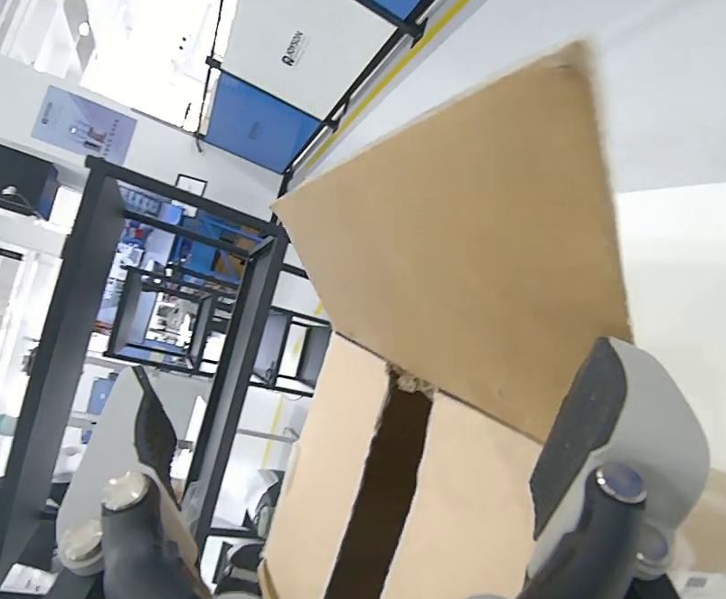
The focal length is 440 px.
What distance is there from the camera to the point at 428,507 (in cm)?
21.5

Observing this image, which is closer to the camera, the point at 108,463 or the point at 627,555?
the point at 627,555

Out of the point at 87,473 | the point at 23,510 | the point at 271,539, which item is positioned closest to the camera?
the point at 87,473

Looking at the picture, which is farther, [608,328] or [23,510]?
[23,510]

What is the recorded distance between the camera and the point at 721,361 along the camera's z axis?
248 millimetres

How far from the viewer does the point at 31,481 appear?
76.1 cm

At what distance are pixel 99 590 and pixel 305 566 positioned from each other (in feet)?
0.949

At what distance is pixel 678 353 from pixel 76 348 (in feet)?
3.306

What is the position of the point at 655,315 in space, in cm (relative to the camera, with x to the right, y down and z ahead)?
(20.4, 1.3, 29.7)

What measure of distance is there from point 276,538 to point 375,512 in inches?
6.08

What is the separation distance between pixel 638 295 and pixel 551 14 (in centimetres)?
173.9

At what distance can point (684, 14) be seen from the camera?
3.493ft

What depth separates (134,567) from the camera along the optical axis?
0.217 feet

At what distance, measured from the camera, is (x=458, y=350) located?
0.181m

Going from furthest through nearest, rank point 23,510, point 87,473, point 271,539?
point 23,510, point 271,539, point 87,473

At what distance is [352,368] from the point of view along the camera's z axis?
1.108 ft

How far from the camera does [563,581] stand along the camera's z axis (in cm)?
6.2

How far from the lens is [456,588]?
0.591 ft

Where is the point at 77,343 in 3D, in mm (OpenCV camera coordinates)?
(-590, 97, 897)

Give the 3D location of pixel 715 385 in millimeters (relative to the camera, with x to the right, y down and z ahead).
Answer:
(212, 53, 248)

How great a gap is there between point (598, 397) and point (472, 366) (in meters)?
0.092

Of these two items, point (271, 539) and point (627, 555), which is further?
point (271, 539)
